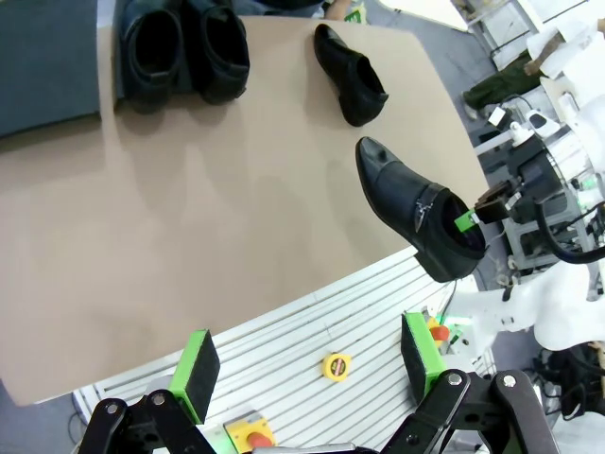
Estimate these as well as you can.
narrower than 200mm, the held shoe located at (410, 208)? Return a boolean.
True
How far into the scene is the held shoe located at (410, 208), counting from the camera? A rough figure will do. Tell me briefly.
Maybe 479mm.
